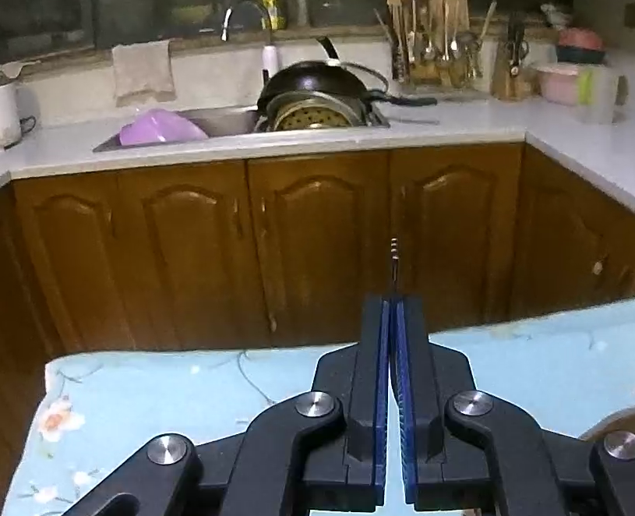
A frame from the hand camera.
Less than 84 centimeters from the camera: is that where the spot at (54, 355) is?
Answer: No.
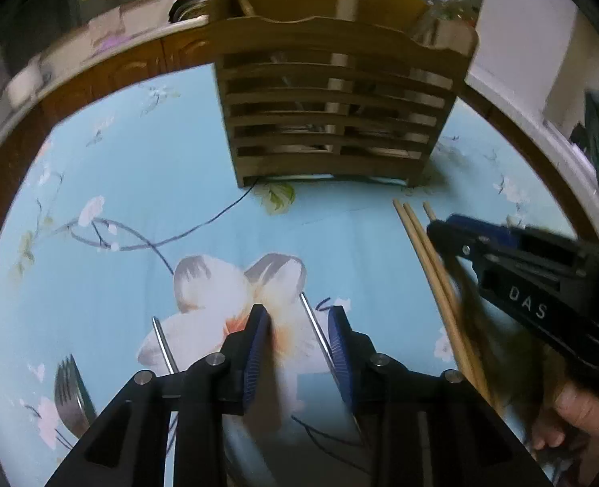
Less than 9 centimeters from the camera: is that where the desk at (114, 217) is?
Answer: No.
